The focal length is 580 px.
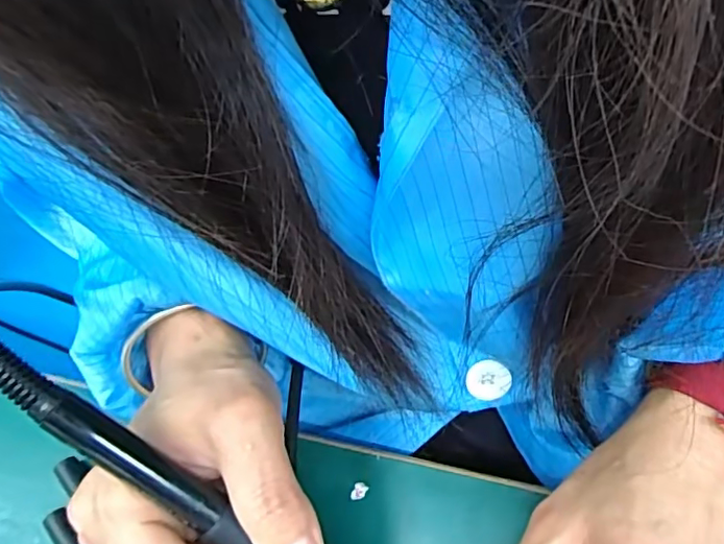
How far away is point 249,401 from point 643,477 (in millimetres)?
144

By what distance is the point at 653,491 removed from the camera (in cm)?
20.1

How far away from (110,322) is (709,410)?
24.3cm

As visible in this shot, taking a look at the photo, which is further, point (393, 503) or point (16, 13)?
point (393, 503)

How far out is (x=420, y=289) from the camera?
0.20 m

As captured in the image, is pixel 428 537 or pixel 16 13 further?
pixel 428 537

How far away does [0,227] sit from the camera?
157.1 cm

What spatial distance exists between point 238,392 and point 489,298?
0.10 meters

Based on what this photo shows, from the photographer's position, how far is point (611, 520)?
7.87 inches

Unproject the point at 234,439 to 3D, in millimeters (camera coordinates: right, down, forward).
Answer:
(-41, 55, 202)

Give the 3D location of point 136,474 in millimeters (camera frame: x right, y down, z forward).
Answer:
(-68, 63, 193)

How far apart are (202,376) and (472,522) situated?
0.13 m

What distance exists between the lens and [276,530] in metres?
0.20

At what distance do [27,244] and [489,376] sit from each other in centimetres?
162.6

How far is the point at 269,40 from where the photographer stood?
0.504ft

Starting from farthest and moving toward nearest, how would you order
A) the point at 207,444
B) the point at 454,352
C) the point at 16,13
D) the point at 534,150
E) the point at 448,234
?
the point at 454,352 > the point at 207,444 > the point at 448,234 > the point at 534,150 > the point at 16,13

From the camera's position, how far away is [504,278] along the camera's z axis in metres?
0.18

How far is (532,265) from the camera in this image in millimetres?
176

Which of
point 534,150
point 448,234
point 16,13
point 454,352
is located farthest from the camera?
point 454,352

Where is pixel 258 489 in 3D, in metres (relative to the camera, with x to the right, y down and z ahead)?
(-0.032, 0.070, 0.197)

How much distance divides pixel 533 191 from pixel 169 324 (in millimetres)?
178

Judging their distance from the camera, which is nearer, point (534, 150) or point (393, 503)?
point (534, 150)

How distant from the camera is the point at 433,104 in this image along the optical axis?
14.2cm
